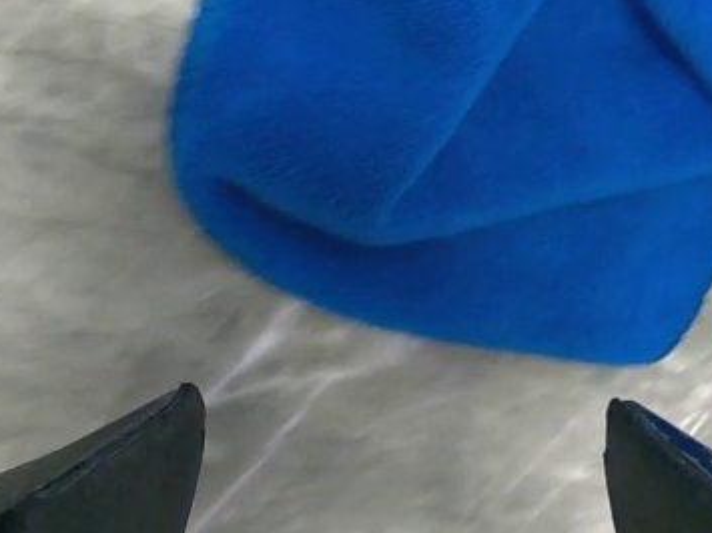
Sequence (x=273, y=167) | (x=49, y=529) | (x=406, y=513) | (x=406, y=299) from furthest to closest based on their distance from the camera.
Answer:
(x=406, y=513), (x=406, y=299), (x=273, y=167), (x=49, y=529)

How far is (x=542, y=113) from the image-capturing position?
184mm

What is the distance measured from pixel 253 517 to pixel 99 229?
80 mm

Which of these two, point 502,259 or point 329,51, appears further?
point 502,259

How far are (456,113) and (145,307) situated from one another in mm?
78

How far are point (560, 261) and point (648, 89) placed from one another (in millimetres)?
48

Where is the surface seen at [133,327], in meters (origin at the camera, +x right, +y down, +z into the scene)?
(-0.047, 0.013, 0.172)

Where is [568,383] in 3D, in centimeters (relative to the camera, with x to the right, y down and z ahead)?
(6.1, 3.3, 21.7)

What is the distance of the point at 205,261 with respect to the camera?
0.568 feet

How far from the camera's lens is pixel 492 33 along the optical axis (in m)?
0.17

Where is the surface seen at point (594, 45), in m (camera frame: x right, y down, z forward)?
(0.057, -0.053, 0.186)

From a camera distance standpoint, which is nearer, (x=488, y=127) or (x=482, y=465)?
(x=488, y=127)

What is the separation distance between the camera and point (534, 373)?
21.2 cm

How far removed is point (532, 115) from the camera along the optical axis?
0.18 metres

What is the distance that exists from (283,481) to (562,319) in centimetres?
8.3

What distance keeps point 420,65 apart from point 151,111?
55 millimetres

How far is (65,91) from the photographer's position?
15.6 centimetres

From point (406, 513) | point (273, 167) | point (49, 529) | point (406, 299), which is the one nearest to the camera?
point (49, 529)

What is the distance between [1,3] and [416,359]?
11.6 centimetres

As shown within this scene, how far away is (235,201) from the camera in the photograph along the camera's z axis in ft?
0.55

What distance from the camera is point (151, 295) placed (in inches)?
6.75

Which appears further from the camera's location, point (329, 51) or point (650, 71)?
point (650, 71)

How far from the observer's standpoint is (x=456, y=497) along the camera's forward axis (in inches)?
8.45
